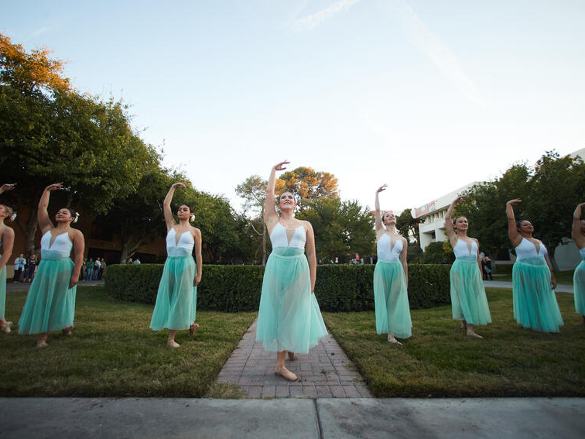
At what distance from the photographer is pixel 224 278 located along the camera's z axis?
8.83 meters

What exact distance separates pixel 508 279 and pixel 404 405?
86.5 ft

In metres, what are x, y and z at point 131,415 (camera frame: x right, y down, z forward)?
(-1.33, 1.62, 2.40)

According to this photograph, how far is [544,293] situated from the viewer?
219 inches

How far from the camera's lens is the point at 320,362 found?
4.00m

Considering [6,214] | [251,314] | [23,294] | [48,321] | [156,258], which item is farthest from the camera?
[156,258]

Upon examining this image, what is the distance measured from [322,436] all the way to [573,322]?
735 centimetres

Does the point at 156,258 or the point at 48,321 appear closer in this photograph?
the point at 48,321

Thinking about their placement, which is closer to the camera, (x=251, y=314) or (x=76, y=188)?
(x=251, y=314)

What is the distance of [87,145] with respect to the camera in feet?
48.4

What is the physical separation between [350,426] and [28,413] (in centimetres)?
262

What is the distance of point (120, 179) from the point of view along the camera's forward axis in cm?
1621

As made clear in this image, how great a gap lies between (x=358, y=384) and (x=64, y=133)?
57.0 ft

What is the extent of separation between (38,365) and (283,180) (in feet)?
154

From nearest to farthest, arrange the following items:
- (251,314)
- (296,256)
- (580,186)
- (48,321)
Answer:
(296,256)
(48,321)
(251,314)
(580,186)

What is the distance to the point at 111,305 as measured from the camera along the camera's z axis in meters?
9.36

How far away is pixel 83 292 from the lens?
1240cm

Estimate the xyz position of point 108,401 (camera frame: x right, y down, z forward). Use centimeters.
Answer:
(-168, 166, 266)

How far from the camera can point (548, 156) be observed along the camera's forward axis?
82.7 feet

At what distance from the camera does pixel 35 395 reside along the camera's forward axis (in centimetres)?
273

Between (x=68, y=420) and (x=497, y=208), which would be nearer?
(x=68, y=420)

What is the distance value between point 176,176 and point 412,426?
25.5m

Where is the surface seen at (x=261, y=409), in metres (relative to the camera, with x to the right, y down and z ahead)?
(-0.28, 1.66, 2.56)
